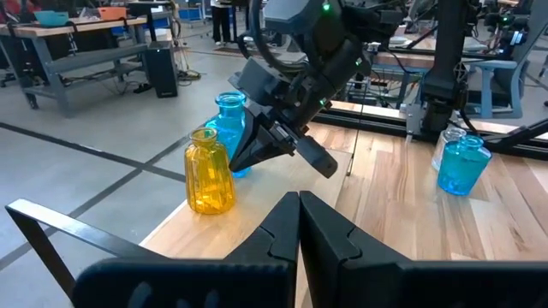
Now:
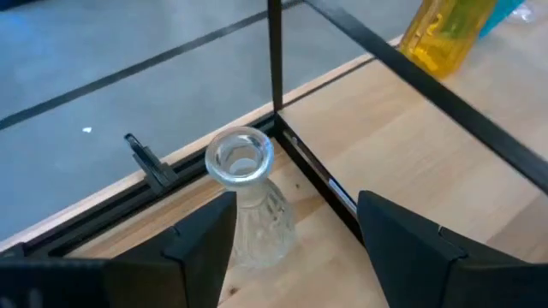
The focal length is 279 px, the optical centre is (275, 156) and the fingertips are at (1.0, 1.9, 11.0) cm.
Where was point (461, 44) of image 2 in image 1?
[228, 183]
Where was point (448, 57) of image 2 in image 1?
[226, 194]
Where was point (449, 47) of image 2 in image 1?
[223, 187]
